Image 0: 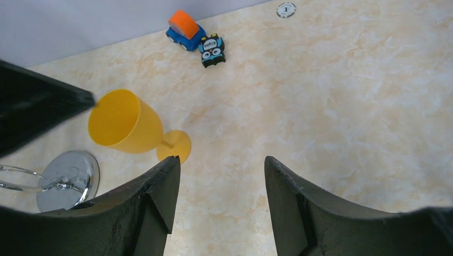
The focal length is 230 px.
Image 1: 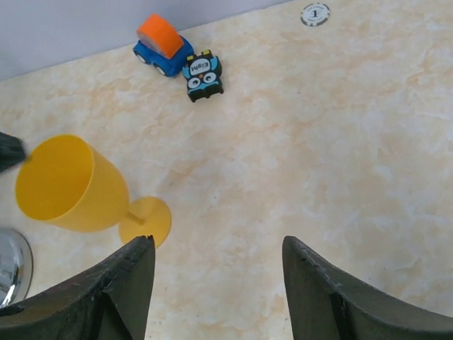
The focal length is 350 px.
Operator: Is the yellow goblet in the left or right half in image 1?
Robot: left
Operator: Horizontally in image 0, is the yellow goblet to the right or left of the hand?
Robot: left
